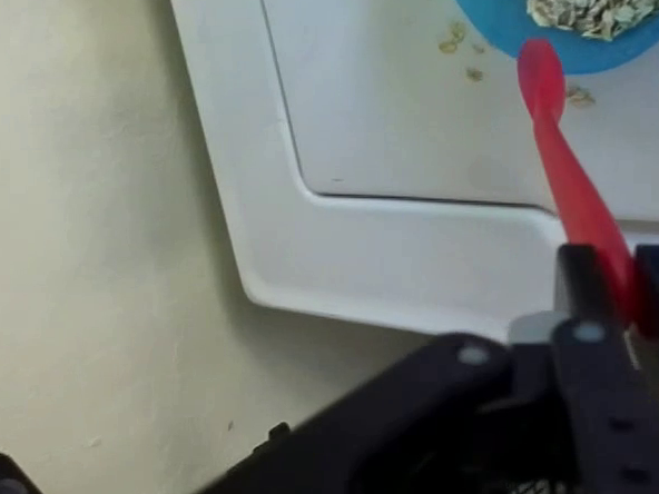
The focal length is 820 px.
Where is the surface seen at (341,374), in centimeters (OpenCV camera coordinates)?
(1.3, 12.0, 78.5)

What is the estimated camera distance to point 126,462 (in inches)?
25.20

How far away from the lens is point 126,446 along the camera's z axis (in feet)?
2.10

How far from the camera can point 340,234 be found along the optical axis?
1.670 ft

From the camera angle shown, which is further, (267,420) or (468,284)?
(267,420)

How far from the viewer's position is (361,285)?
1.681ft

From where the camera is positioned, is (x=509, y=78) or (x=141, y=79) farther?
(x=141, y=79)

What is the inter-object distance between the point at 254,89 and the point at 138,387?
253 millimetres

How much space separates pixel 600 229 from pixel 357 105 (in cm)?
30.4

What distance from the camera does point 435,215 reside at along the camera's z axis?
0.44m

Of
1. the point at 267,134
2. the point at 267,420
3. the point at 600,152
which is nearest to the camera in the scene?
the point at 600,152

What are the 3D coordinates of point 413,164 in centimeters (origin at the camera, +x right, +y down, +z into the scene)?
(4.6, -4.5, 44.3)

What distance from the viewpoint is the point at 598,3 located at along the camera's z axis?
0.31 meters

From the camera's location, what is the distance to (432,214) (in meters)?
0.45

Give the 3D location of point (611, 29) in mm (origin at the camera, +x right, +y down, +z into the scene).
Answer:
(110, -86, 305)

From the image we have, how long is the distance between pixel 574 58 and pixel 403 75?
131mm

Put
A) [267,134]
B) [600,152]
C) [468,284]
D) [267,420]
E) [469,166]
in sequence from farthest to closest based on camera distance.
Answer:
[267,420]
[267,134]
[468,284]
[469,166]
[600,152]

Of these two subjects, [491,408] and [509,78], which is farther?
[509,78]

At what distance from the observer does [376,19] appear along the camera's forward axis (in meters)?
0.42

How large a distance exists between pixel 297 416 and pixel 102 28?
0.37 metres

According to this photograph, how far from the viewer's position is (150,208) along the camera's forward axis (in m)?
0.63

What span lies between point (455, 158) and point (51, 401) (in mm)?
339
